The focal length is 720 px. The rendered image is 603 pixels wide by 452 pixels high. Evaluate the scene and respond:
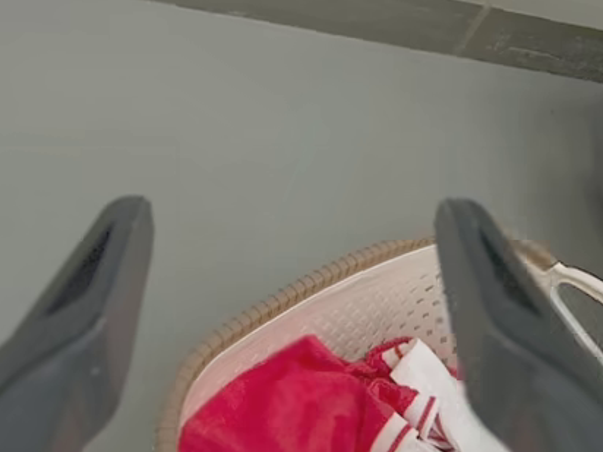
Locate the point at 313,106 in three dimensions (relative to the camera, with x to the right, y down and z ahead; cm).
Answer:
(1.2, -11.3, 67.0)

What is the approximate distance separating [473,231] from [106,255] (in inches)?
1.98

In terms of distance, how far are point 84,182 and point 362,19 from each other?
345 mm

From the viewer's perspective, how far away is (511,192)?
27.38 inches

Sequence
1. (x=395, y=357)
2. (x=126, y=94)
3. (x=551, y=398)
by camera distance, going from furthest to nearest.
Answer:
(x=126, y=94) → (x=395, y=357) → (x=551, y=398)

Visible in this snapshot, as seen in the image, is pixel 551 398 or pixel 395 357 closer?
pixel 551 398

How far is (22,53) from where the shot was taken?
23.14 inches

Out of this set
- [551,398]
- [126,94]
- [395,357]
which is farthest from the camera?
[126,94]

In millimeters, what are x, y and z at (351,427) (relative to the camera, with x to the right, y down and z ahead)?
(29, 115, 420)

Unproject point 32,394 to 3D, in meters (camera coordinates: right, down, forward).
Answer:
(-0.029, 0.018, 0.077)

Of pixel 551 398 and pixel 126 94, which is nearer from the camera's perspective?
pixel 551 398

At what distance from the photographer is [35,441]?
7.5cm

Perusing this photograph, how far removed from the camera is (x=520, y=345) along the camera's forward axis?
0.276ft

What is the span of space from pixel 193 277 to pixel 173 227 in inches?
1.72

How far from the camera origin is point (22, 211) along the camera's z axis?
0.51 meters

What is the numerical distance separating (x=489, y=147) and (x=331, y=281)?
392mm

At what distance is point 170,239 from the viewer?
53.6 cm

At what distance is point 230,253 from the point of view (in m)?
0.55

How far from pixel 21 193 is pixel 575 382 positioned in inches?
19.60

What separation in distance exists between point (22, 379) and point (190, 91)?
0.57m

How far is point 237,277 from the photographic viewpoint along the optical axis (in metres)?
0.54

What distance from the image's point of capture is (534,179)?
0.72m
